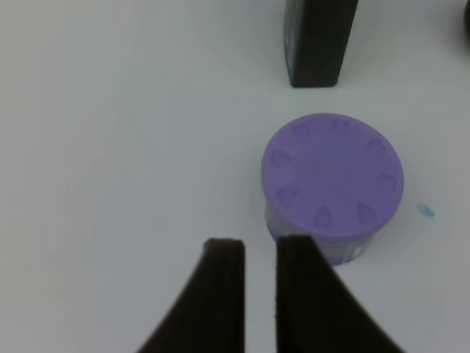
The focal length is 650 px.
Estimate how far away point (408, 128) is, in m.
0.455
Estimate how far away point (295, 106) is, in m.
0.463
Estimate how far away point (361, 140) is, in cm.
38.1
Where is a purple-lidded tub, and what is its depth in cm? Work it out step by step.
Location: (331, 173)
Opposite edges: (263, 156), (394, 213)
Span in the image = √((394 - 263)² + (213 - 156)²) = 143 px
Actual span ≈ 7.8 cm
Depth = focal length × actual span / span in the image = 650 × 7.8 / 143 = 35.5 cm
